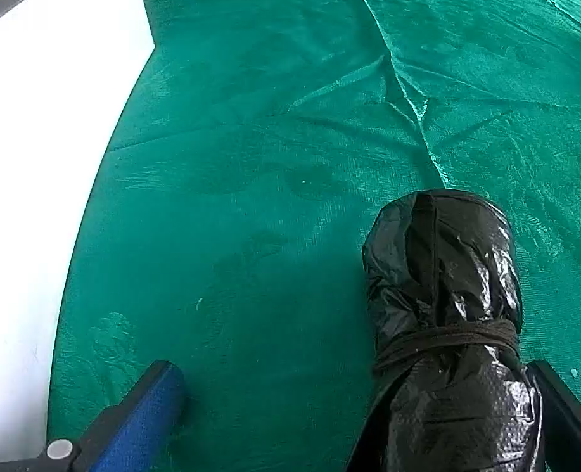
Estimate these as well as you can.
Q1. distance from the green tablecloth at pixel (279, 147) to the spot at pixel (156, 161)?
A1. About 6.3 centimeters

Q2. Distance of the green tablecloth at pixel (279, 147) from camera < 7.3 centimeters? Yes or no?
A2. No

Q3. If I'm looking through this camera, how far away is the spot at pixel (156, 161)?
A3. About 18.7 centimeters

Q4. Would the spot at pixel (177, 345) be farther from the viewpoint than the spot at pixel (67, 42)? Yes or no?
A4. No

